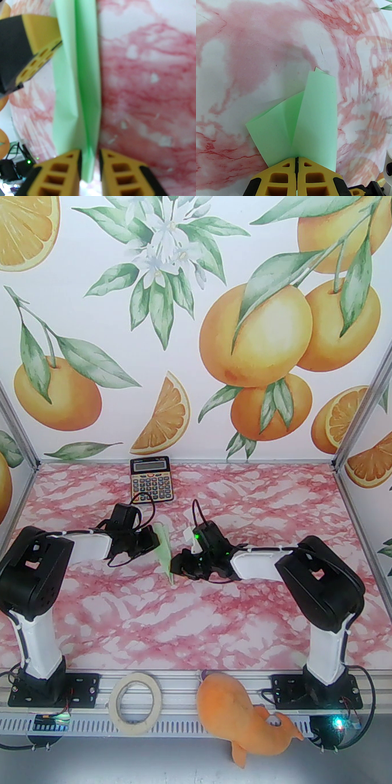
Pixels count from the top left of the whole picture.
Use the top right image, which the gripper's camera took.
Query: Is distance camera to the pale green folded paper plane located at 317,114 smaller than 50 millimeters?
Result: No.
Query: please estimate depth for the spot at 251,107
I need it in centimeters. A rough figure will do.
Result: Estimated at 7 centimeters.
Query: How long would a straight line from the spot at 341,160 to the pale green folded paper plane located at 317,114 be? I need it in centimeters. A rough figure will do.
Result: I'd say 9 centimeters.
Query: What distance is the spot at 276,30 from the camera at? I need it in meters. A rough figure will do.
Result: It's 0.07 meters away.
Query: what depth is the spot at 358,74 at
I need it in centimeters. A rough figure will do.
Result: Estimated at 14 centimeters.
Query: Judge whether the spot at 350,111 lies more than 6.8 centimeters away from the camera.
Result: Yes.
